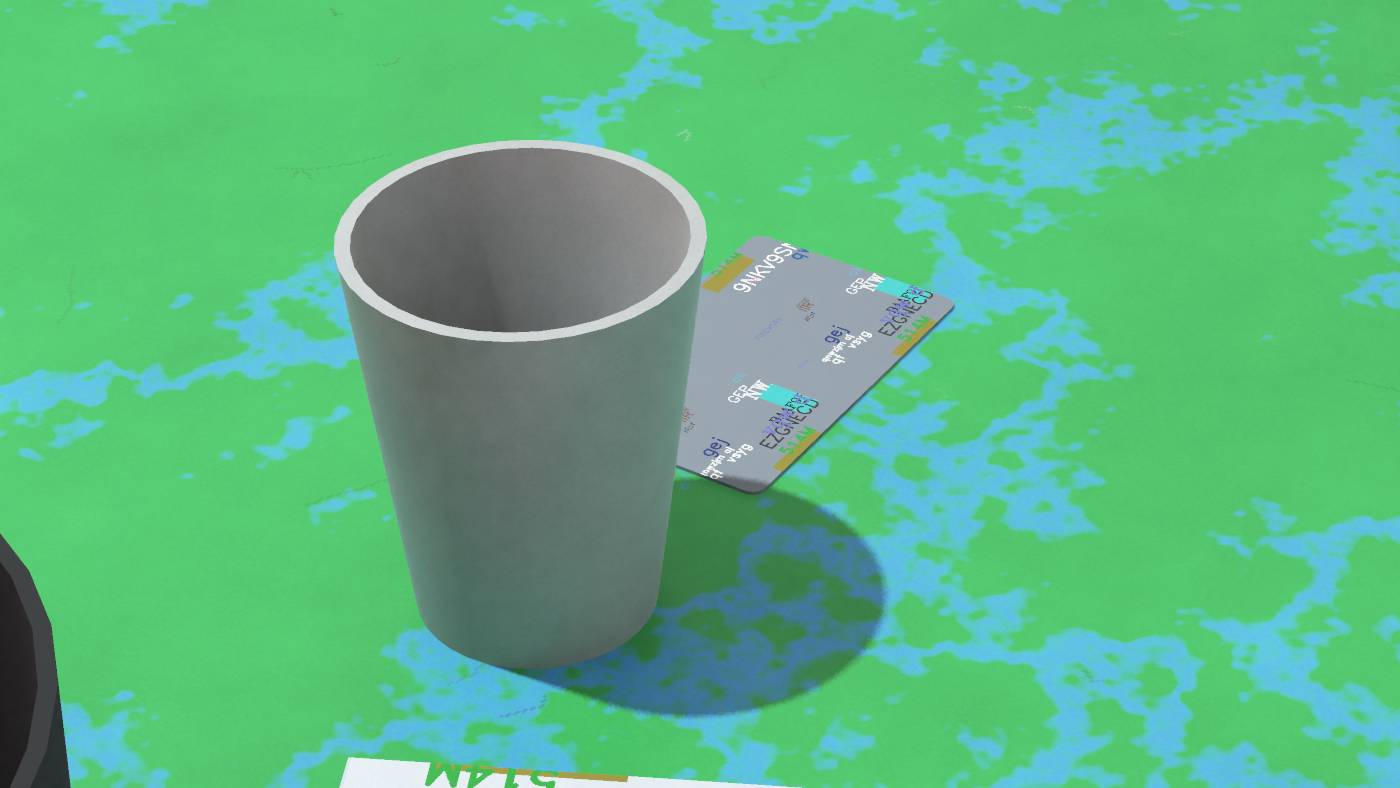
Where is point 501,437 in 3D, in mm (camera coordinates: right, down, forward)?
(-37, 8, 632)

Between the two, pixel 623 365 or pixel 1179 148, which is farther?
pixel 1179 148

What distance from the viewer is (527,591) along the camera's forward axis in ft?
2.161

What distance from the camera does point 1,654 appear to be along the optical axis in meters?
0.565

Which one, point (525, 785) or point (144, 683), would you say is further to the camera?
point (144, 683)

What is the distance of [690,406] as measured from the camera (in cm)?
74.4

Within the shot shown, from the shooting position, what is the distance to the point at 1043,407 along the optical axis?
0.744 metres

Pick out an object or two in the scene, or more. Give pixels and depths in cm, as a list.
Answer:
- cup [527, 418]: 62.8 cm

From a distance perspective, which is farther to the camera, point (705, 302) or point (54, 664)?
point (705, 302)

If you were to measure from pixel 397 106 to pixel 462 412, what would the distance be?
0.236 meters

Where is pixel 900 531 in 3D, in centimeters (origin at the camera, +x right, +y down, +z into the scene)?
(4.1, 2.8, 70.8)

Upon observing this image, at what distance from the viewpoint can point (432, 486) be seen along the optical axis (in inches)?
25.49

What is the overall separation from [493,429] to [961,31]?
287mm

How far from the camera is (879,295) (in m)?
0.778

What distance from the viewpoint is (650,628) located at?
26.90 inches

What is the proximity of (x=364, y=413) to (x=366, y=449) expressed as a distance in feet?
0.044

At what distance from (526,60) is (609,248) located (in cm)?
20.3

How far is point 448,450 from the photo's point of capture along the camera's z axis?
2.092 feet
